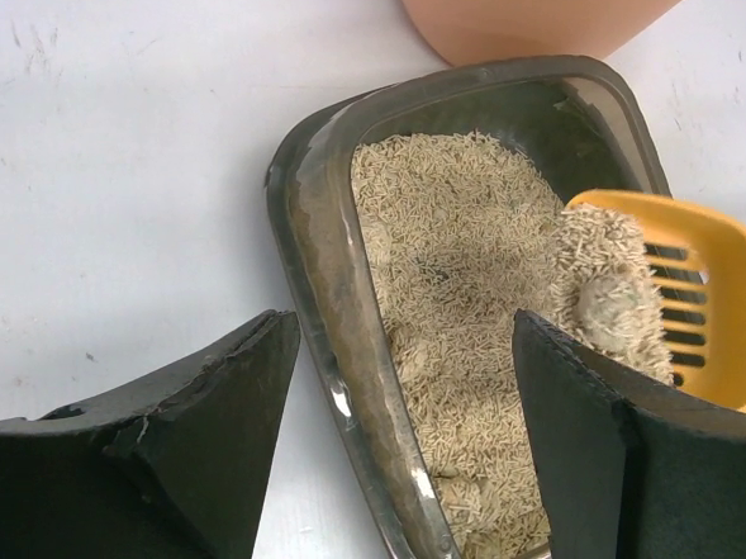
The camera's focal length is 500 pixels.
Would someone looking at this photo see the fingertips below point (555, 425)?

No.

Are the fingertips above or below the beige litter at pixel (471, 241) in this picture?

In the picture, the fingertips are below the beige litter at pixel (471, 241).

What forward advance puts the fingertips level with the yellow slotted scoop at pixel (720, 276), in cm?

Close to 7.4 cm.

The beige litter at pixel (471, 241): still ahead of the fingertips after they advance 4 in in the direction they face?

yes

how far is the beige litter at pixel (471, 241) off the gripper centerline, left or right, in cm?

Approximately 5.0 cm right.

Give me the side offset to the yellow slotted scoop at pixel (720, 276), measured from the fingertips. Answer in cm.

I'd say 16.2 cm right.

